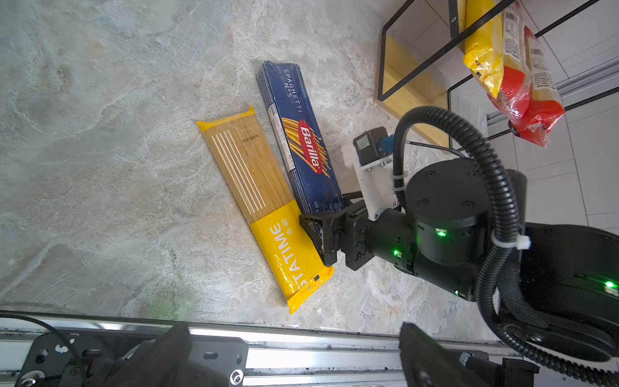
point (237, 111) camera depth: 34 centimeters
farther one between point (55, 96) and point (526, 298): Point (55, 96)
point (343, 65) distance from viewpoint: 50 centimeters
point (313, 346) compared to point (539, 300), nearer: Point (539, 300)
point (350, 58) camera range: 52 centimeters
